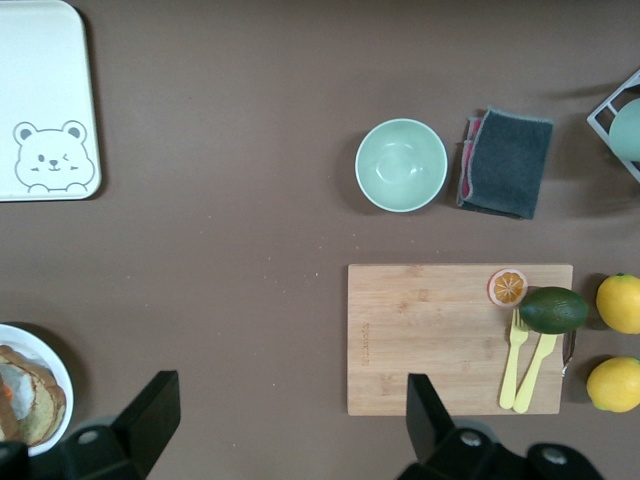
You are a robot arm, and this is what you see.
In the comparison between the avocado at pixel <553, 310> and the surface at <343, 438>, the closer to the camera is the avocado at pixel <553, 310>.
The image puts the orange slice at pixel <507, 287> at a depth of 22.2 in.
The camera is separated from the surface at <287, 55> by 21.2 in.
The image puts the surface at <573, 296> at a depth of 20.3 in.
